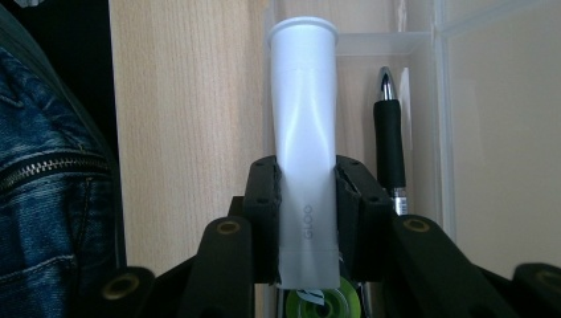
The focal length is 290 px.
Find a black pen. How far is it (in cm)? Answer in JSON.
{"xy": [389, 141], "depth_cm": 12.5}
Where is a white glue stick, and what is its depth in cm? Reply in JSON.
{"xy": [304, 126], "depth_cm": 9.0}
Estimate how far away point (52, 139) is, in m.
0.174
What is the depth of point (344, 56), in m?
0.139
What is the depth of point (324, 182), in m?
0.089
